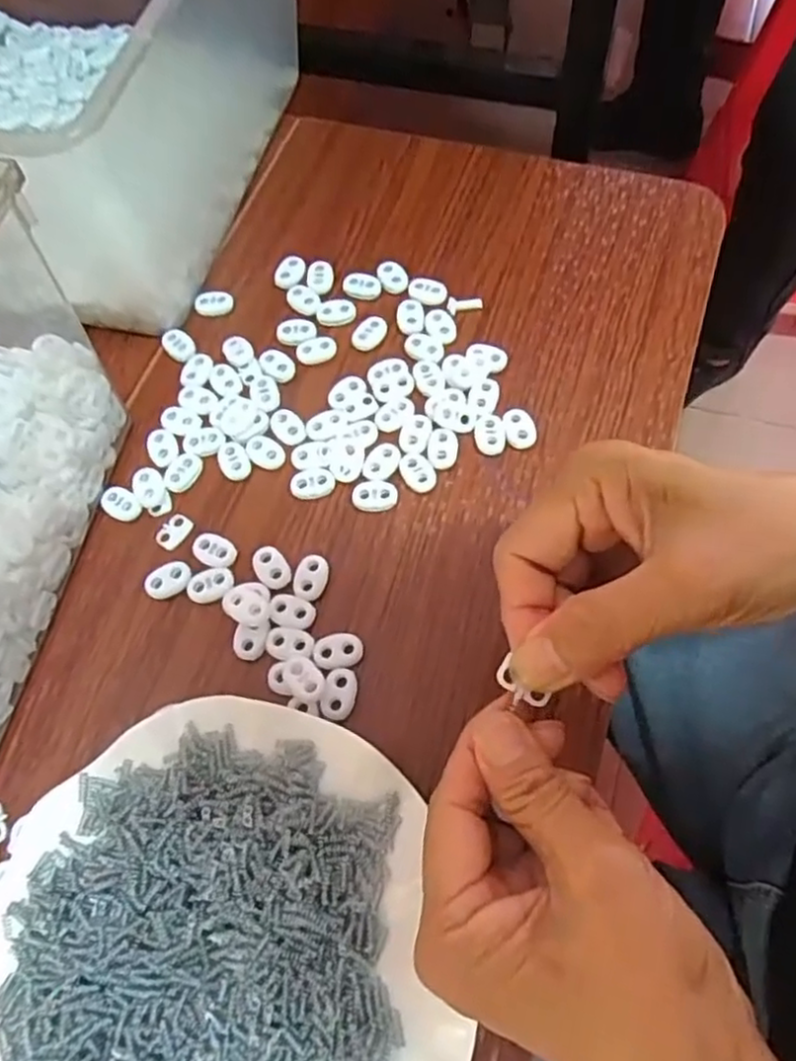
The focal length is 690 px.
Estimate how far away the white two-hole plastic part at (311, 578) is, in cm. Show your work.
Edges: (311, 554), (311, 601)
Real size ≈ 2.3 cm
Size in pixels = 601 − 554 = 47 px
Depth = focal length × real size ÷ size in pixels = 690 × 2.3 ÷ 47 = 33.8 cm
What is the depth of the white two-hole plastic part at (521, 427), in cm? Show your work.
Edges: (519, 408), (519, 450)
Real size ≈ 2.2 cm
Size in pixels = 450 − 408 = 42 px
Depth = focal length × real size ÷ size in pixels = 690 × 2.2 ÷ 42 = 36.1 cm
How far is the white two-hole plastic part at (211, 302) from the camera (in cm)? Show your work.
Edges: (193, 304), (234, 304)
Real size ≈ 2.4 cm
Size in pixels = 234 − 193 = 41 px
Depth = focal length × real size ÷ size in pixels = 690 × 2.4 ÷ 41 = 40.4 cm
